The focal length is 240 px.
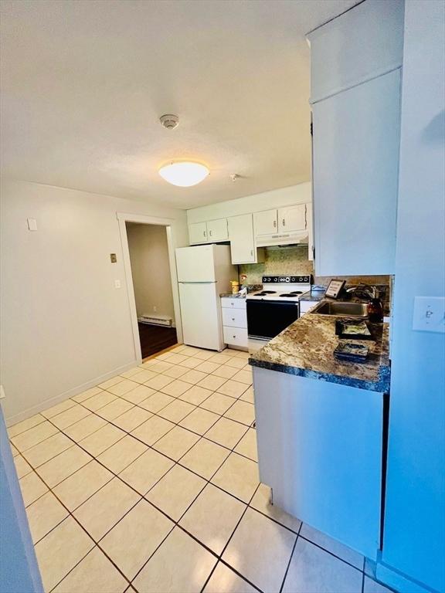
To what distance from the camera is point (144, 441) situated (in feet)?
6.52

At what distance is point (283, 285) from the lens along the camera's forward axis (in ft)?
11.9

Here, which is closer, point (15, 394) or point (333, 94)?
point (333, 94)

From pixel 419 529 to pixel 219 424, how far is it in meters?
1.43

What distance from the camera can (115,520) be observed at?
1.38 meters

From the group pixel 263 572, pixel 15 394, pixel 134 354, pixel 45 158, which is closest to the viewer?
pixel 263 572

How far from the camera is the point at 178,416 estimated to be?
2262 mm

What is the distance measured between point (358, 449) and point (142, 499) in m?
1.31

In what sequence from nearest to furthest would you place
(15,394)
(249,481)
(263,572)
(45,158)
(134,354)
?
1. (263,572)
2. (249,481)
3. (45,158)
4. (15,394)
5. (134,354)

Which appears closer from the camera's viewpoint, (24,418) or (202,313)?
(24,418)

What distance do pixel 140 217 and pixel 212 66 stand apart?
2537 millimetres

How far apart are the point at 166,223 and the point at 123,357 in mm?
2101

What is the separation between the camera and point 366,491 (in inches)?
41.5

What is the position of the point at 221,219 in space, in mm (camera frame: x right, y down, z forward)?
(-18, -1193, 3781)

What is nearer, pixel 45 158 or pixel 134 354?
pixel 45 158

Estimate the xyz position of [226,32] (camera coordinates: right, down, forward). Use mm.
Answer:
(17, -1087, 1001)

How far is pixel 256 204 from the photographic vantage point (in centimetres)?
346

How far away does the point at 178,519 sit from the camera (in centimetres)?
136

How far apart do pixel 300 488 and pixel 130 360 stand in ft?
8.97

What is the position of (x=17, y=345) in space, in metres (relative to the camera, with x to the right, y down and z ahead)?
(-1.99, 0.48, 2.36)

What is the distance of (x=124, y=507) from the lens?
1455 mm

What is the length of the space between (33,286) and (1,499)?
8.23 ft

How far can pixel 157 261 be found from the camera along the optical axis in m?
5.36
